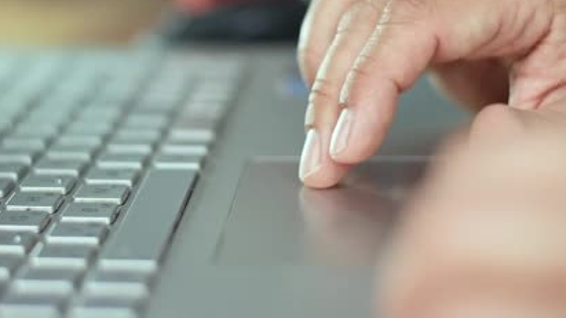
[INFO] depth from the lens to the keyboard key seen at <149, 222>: 0.535 metres
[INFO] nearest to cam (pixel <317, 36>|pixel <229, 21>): pixel <317, 36>
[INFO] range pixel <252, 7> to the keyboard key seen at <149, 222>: 0.340 metres
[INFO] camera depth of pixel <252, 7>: 0.861 metres
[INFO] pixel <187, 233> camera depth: 0.530 metres
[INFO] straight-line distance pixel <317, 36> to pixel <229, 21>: 0.212 metres
